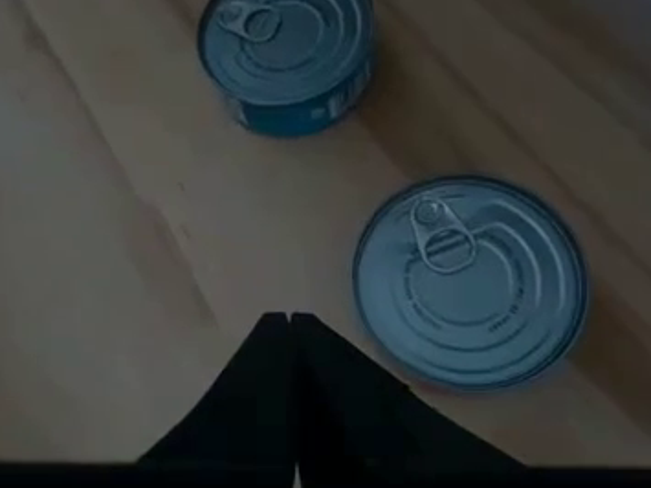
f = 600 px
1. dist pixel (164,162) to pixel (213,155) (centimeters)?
About 2.7 centimeters
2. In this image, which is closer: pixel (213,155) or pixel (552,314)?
Pixel (552,314)
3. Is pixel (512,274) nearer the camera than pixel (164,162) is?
Yes
